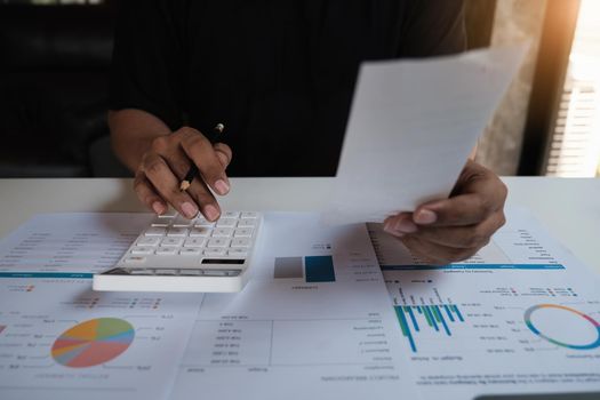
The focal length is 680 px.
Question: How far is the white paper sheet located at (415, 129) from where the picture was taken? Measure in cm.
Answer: The depth is 72.3 centimetres.

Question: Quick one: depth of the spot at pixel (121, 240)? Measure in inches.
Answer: The depth is 41.5 inches.

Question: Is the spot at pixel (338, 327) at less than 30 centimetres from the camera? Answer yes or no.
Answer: no

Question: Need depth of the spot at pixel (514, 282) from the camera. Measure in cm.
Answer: About 92.0 centimetres.

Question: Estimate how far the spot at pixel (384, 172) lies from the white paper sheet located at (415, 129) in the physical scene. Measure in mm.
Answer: 69 millimetres

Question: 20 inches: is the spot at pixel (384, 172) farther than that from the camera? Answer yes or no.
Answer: yes

